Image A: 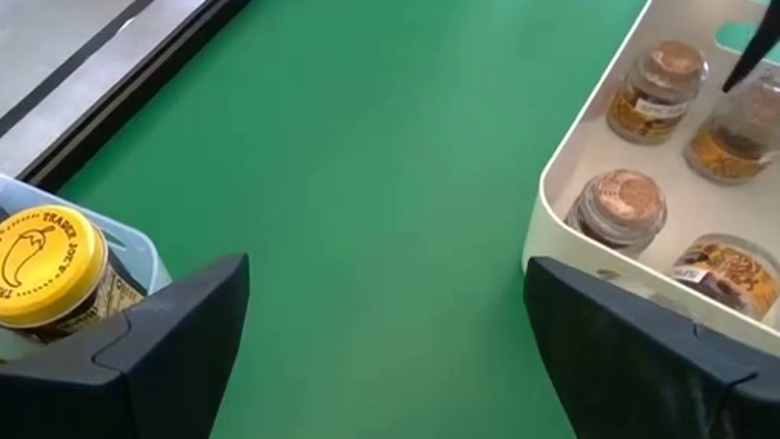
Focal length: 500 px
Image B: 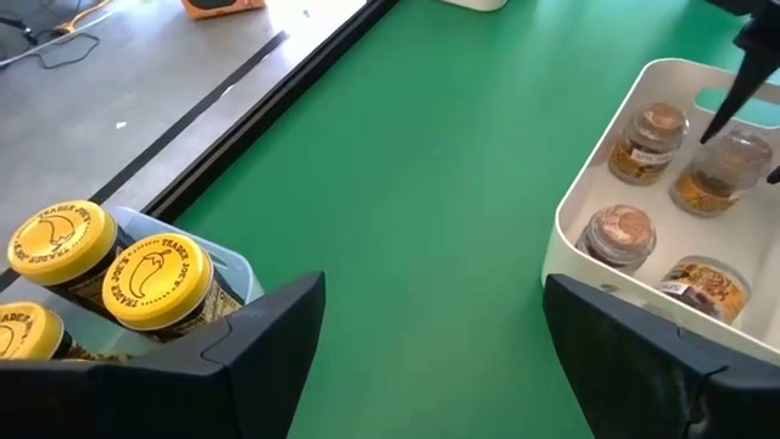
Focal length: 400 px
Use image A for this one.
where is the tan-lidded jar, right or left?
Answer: right
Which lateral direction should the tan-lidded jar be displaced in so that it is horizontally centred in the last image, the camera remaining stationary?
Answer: left
